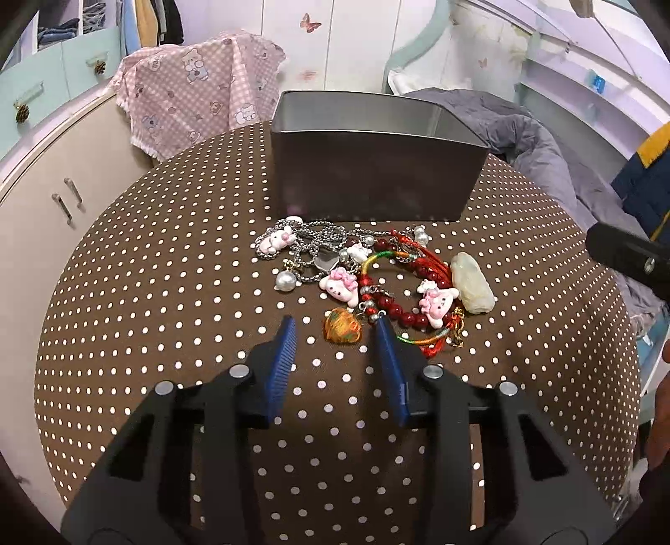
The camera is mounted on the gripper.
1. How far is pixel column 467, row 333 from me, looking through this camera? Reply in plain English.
It's about 5.1 inches away.
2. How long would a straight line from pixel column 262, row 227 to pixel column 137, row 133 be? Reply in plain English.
Roughly 37.7 inches.
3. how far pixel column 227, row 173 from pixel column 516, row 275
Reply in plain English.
roughly 10.0 inches
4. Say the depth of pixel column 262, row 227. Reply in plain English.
Somewhere near 6.7 inches.
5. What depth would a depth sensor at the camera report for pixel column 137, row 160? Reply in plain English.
Roughly 28.9 inches from the viewpoint.
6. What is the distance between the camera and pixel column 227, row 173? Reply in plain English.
It's about 8.3 inches away.
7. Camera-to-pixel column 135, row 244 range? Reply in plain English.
I'd estimate 6.0 inches.
